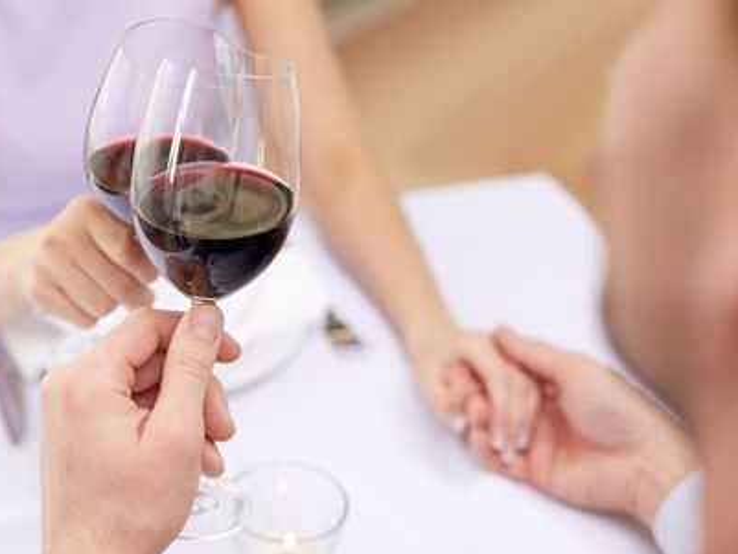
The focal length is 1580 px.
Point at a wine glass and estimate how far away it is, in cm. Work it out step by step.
Location: (216, 192)
Endpoints: (205, 538), (219, 48)
Apparent size = √((219 − 205)² + (538 − 48)²) = 490 px
Real size ≈ 20.5 cm
Distance from the camera = focal length × real size / apparent size = 1580 × 20.5 / 490 = 66.1 cm
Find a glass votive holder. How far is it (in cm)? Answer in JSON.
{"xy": [288, 529], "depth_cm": 75.7}
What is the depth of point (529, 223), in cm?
97.7
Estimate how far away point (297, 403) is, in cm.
82.6
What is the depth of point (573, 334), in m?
0.89
